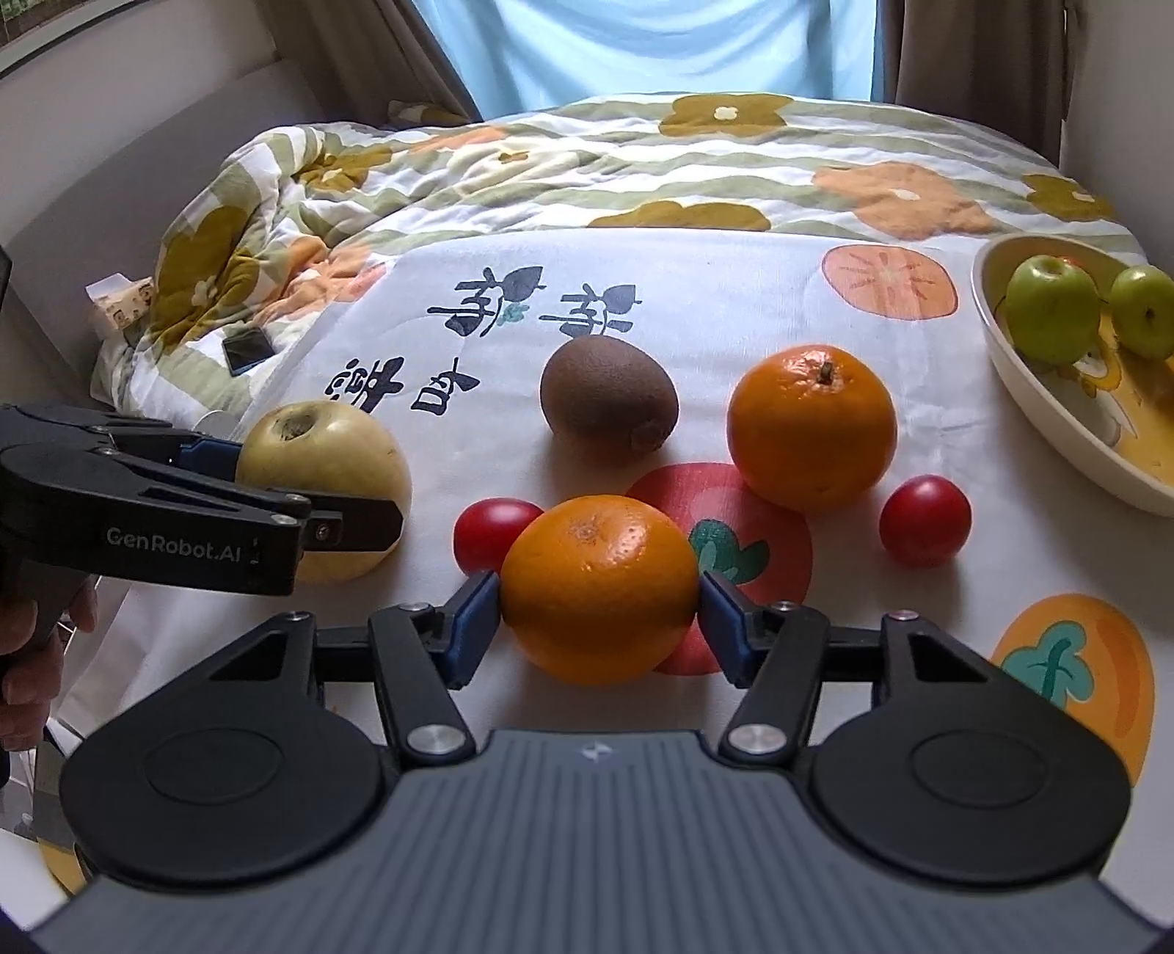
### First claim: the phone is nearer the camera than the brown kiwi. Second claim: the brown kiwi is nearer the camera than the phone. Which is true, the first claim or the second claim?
the second claim

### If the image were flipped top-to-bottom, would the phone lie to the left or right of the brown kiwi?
left

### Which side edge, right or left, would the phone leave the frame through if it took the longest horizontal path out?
right

